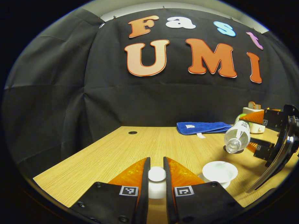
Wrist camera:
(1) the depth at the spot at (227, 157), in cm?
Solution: About 25.9 cm.
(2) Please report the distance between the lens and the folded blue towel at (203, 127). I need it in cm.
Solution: About 56.4 cm from the camera.
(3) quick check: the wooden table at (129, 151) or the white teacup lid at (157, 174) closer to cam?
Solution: The nearer one is the white teacup lid.
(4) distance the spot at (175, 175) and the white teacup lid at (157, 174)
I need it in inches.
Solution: Around 0.8 in, point to point.
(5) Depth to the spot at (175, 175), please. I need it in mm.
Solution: Around 88 mm.
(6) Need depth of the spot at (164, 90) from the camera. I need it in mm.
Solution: The camera is 643 mm from the spot at (164, 90).
